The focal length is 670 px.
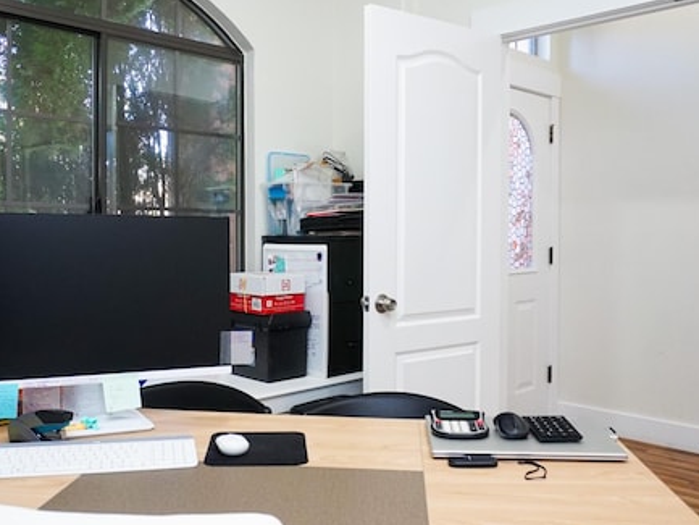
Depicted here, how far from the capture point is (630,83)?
418cm

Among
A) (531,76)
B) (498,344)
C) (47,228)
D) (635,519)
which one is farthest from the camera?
(531,76)

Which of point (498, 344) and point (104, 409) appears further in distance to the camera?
point (498, 344)

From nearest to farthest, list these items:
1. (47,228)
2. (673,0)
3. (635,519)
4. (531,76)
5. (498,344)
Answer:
(635,519) → (47,228) → (673,0) → (498,344) → (531,76)

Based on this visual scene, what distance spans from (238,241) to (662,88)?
2647 mm

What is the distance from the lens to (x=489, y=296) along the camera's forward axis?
10.3 feet

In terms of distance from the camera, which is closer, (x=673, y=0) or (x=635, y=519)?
(x=635, y=519)

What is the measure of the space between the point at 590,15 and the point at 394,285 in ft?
4.46

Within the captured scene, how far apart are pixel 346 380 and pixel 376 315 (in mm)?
426

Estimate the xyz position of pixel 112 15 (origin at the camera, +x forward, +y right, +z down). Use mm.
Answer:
(2898, -1041, -1081)

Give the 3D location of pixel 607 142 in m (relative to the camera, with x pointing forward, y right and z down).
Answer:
(4.27, 1.59, -0.74)

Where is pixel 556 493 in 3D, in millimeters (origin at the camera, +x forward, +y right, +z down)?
(1258, 383, 430)

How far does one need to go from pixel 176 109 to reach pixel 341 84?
98cm

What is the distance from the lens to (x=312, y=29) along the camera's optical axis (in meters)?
3.63

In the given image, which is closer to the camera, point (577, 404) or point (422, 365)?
point (422, 365)

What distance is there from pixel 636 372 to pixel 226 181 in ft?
8.93

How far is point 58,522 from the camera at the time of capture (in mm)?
683

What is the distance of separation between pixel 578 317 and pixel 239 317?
97.6 inches

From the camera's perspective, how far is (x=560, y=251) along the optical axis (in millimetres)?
4482

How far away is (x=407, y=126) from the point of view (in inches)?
112

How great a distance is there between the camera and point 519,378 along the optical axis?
4181 millimetres

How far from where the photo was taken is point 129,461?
1.34 meters

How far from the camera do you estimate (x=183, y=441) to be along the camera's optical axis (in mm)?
1460
